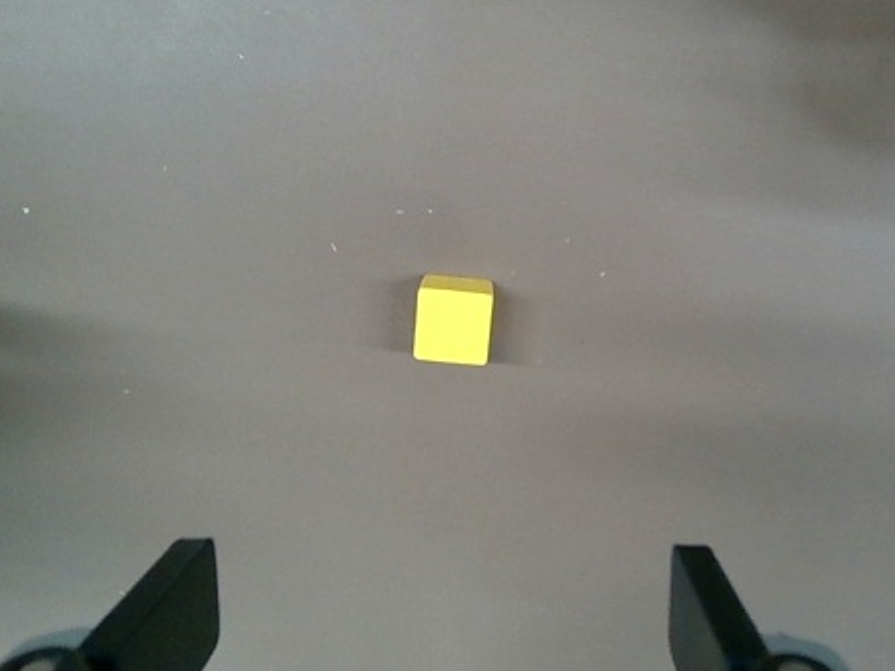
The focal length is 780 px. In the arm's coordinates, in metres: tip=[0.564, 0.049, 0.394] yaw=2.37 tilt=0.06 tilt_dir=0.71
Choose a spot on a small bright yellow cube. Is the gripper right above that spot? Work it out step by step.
Small bright yellow cube: at (454, 304)
Spot straight below the gripper: (485, 266)
Offset right in the picture ≈ -0.020 m
Offset up in the picture ≈ -0.018 m
Picture right, in the arm's axes = (cos(yaw), sin(yaw)) = (cos(2.37), sin(2.37)) = (-0.717, 0.697)
Picture up, in the arm's axes = (-sin(yaw), cos(yaw)) = (-0.697, -0.717)
Move = offset right * picture right + offset up * picture up = -0.020 * (-0.717, 0.697) + (-0.018) * (-0.697, -0.717) = (0.027, -0.001) m
Target = tip + move = (0.564, 0.049) + (0.027, -0.001) = (0.591, 0.048) m
Length of the move = sqrt(0.027^2 + (-0.001)^2) = 0.027 m
Lined up (within 0.02 m)? 0.027 >= 0.02, so no
